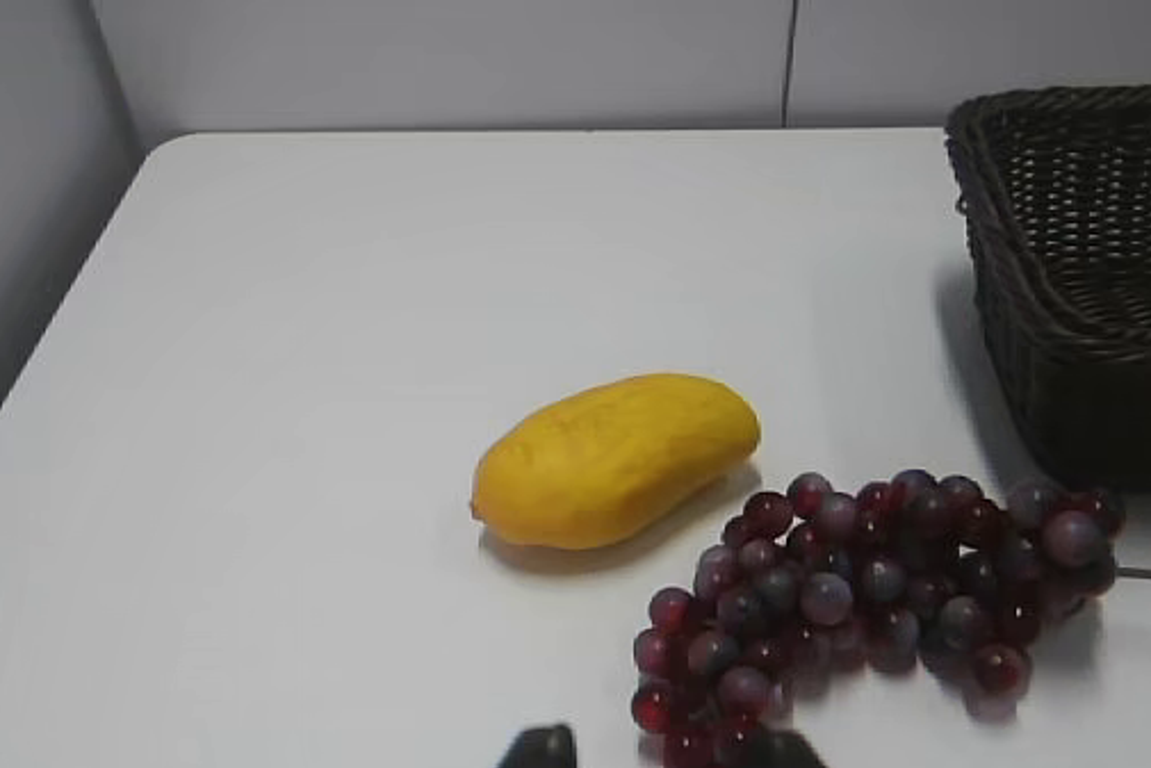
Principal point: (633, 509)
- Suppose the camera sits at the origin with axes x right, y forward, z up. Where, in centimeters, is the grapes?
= 8.1, 40.0, -3.7
